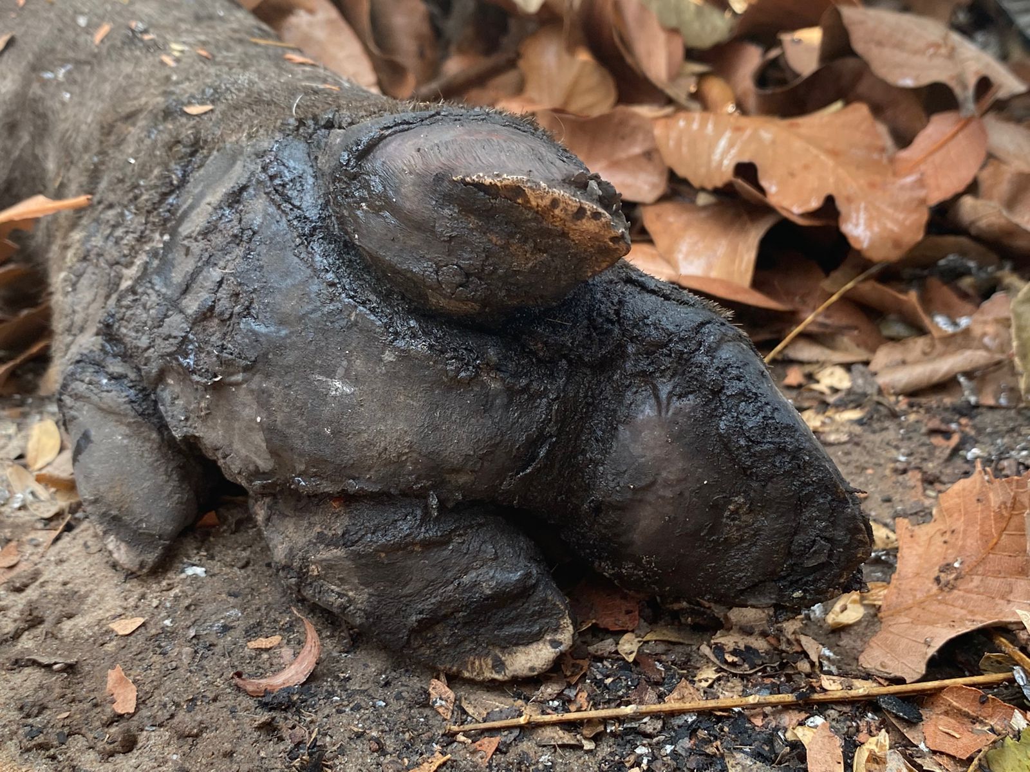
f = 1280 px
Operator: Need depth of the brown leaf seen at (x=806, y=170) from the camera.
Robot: 50.6 cm
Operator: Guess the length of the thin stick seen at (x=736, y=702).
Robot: 15.6 cm
